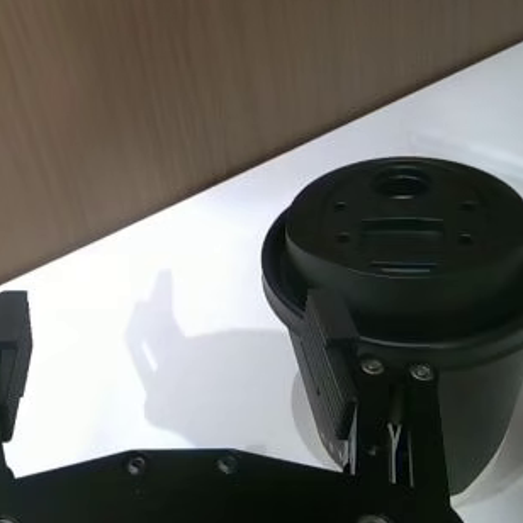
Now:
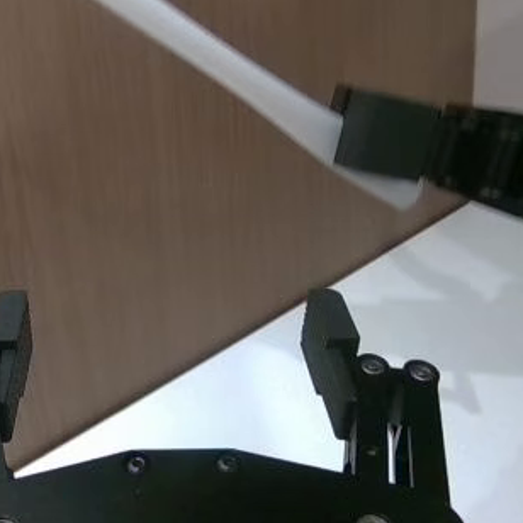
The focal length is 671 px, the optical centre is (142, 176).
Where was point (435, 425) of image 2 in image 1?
on the gripper
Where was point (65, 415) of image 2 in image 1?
[229, 148]
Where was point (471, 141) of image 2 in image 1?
moved
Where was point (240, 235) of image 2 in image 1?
out of view
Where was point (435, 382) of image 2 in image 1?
on the gripper
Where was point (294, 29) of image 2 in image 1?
out of view
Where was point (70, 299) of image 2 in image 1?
[234, 19]
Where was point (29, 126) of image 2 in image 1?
out of view
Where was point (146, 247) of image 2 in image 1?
out of view
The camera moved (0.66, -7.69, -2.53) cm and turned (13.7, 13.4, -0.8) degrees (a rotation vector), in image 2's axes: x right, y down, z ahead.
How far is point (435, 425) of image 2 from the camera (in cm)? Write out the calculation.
Match in image 1: it moves with the camera, so can't triangulate
Depth ≈ 14.6 cm
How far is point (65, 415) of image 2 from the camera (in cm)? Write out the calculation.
Match in image 1: (229, 148)
Lens distortion: small
Corrected for the turn = (229, 148) rotated by (-13.7, -13.4, 0.8) degrees = (70, 311)
Parallax in y = 311 - 415 = -104 px
Pixels from centre = 311 - 176 = 135 px
Depth = (focal length * move down - pixels from centre * move ahead) / parallax = (671 * (-7.69) - 135 * (-2.53)) / (-104) = (-5159.99 - (-341.55)) / (-104) = -4818.44 / (-104) = 46.3 cm
